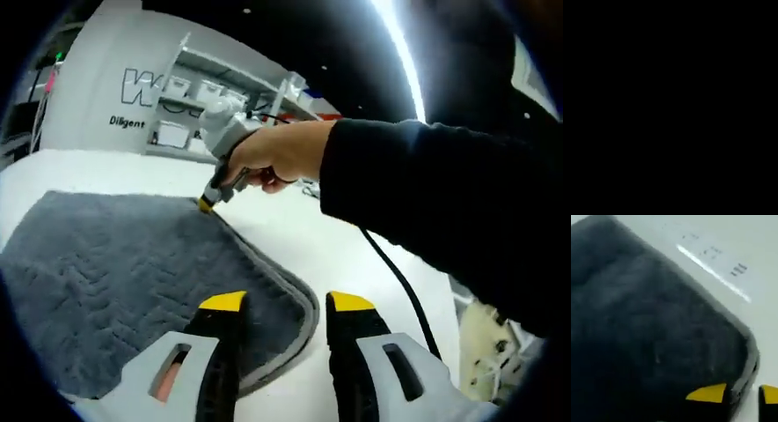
camera range to the towel at x=612, y=335 = 13 cm.
depth reading for the surface at x=617, y=290 = 15 cm.
the surface at x=748, y=365 distance from viewpoint = 12 cm.
